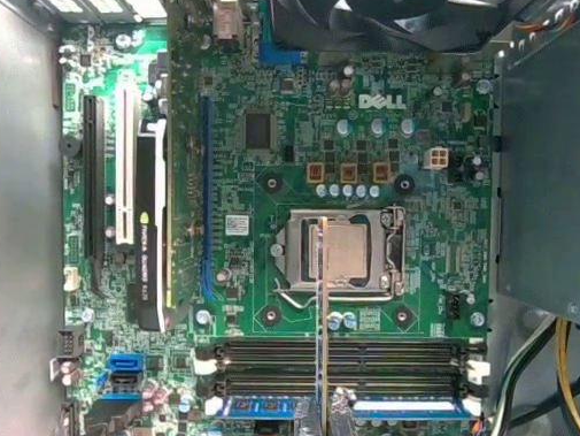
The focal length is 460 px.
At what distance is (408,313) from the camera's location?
0.258 meters

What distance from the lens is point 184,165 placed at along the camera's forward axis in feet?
0.687

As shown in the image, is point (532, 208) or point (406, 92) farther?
point (406, 92)

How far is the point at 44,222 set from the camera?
0.812 feet

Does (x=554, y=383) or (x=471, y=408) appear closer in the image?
(x=471, y=408)

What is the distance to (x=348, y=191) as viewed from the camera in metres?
0.253

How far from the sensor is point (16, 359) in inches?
8.70

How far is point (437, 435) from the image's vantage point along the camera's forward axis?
0.259 meters

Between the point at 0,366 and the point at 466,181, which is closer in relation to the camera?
the point at 0,366

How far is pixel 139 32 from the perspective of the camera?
0.260 meters

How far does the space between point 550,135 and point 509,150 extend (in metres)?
0.043

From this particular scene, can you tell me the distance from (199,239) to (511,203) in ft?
0.568

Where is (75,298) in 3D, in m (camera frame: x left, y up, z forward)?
(0.123, -0.046, 0.258)

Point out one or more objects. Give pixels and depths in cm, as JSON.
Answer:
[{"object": "processor socket", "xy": [358, 246], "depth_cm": 25.3}, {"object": "motherboard", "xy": [250, 304], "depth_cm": 25.9}]

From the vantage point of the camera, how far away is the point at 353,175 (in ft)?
0.841

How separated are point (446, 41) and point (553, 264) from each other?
11.2cm

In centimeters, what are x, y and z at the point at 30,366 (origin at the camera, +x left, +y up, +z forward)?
(13.4, -7.7, 23.1)

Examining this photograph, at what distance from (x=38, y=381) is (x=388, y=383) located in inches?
7.50
